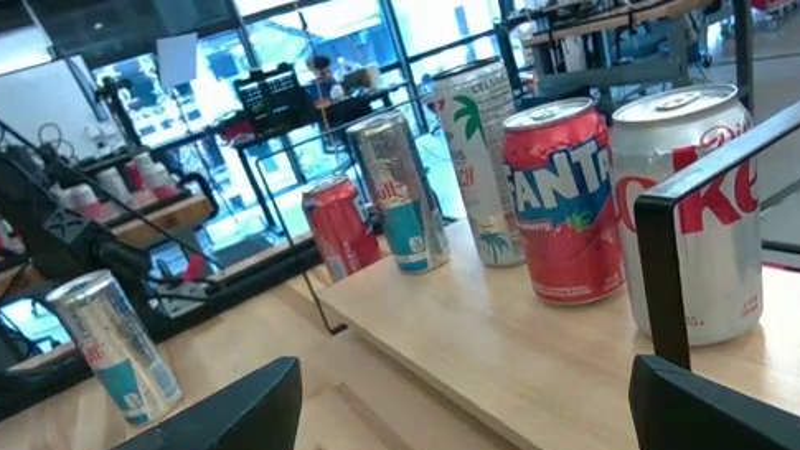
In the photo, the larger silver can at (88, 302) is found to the left of the gripper.
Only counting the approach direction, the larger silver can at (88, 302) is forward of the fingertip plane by 12.3 inches.
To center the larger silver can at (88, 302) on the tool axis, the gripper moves 11.3 inches to the left and 4.2 inches down.
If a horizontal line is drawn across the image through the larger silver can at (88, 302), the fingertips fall below it.
